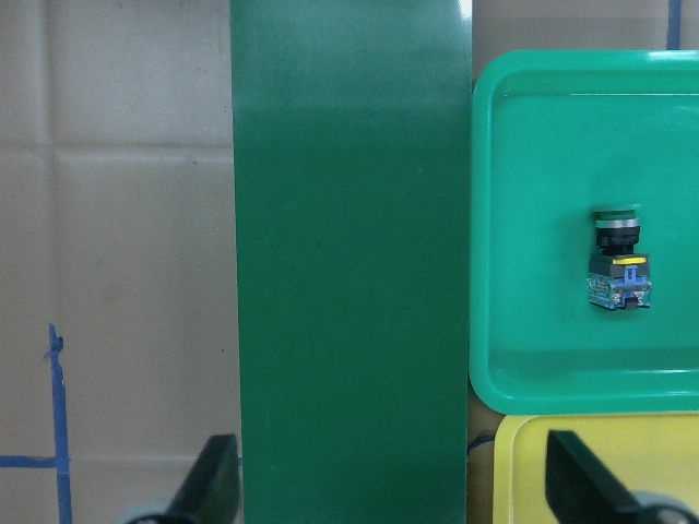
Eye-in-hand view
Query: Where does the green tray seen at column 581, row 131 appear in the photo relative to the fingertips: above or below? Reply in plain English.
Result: In the photo, the green tray seen at column 581, row 131 is above the fingertips.
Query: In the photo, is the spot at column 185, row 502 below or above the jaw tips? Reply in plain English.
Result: The spot at column 185, row 502 appears below the jaw tips in the photo.
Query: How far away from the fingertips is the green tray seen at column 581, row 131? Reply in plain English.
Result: The green tray is 32.1 cm away.
